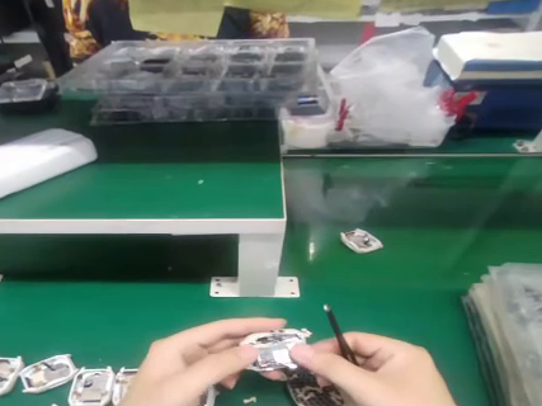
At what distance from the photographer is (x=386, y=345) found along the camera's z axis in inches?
10.38

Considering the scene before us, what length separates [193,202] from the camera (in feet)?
1.210

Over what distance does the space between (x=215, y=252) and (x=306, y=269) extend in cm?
51.4

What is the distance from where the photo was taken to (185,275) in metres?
0.484

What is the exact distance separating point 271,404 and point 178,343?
137mm

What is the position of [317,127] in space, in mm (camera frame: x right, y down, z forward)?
(74, -162, 785)

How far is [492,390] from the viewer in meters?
0.319

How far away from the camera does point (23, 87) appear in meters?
0.600

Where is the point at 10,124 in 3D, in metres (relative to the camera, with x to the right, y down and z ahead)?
(-0.345, -0.134, 0.558)

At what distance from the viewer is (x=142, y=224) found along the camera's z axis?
33.6 cm

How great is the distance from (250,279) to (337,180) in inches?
19.25

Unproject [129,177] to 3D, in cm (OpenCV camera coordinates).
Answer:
(-13.9, -3.2, 40.2)

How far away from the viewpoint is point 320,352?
0.248 metres

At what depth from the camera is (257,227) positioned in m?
0.351

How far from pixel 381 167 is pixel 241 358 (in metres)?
0.662

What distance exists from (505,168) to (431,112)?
20.8 centimetres

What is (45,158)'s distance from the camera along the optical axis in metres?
0.389
